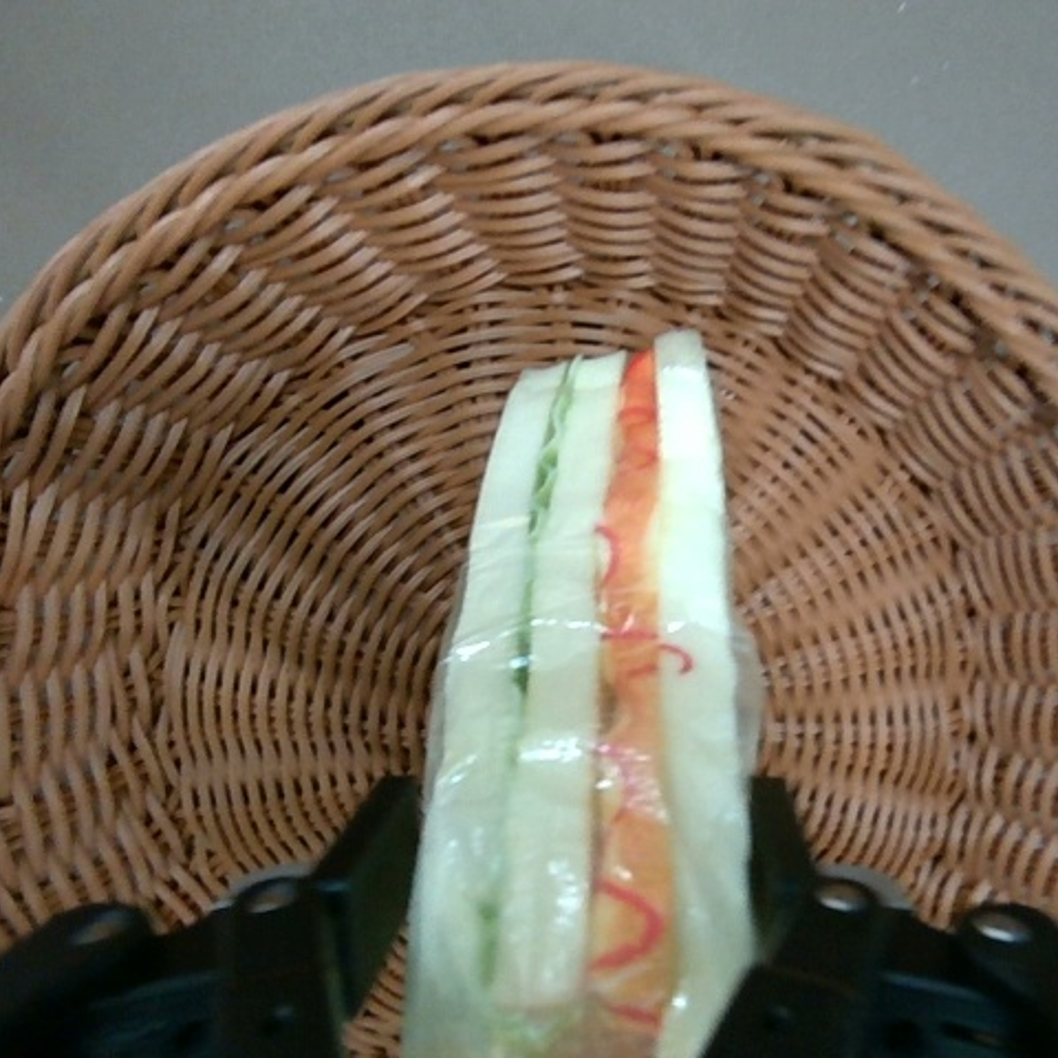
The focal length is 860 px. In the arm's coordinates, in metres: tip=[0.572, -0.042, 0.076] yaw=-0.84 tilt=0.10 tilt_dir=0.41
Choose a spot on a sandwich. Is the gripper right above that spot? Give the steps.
Sandwich: pixel (594, 686)
Going straight down, the gripper lands at: (588, 814)
Gap right in the picture: about 0.002 m
Gap up in the picture: about 0.031 m
Picture right, in the arm's axes = (cos(yaw), sin(yaw)) = (cos(-0.84), sin(-0.84)) = (0.667, -0.745)
Picture up, in the arm's axes = (-sin(yaw), cos(yaw)) = (0.745, 0.667)
Move = gap right * picture right + gap up * picture up = 0.002 * (0.667, -0.745) + 0.031 * (0.745, 0.667) = (0.024, 0.019) m
Target = tip + move = (0.572, -0.042) + (0.024, 0.019) = (0.596, -0.023) m
Length of the move = sqrt(0.024^2 + 0.019^2) = 0.031 m
Lined up (within 0.02 m)? 0.031 >= 0.02, so no
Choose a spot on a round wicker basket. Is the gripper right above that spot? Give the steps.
Round wicker basket: pixel (979, 510)
Going straight down, the gripper lands at: (588, 814)
Gap right in the picture: about 0.097 m
Gap up in the picture: about 0.056 m
Picture right, in the arm's axes = (cos(yaw), sin(yaw)) = (cos(-0.84), sin(-0.84)) = (0.667, -0.745)
Picture up, in the arm's axes = (-sin(yaw), cos(yaw)) = (0.745, 0.667)
Move = gap right * picture right + gap up * picture up = 0.097 * (0.667, -0.745) + 0.056 * (0.745, 0.667) = (0.106, -0.035) m
Target = tip + move = (0.572, -0.042) + (0.106, -0.035) = (0.678, -0.077) m
Length of the move = sqrt(0.106^2 + (-0.035)^2) = 0.112 m
Lined up (within 0.02 m)? 0.112 >= 0.02, so no
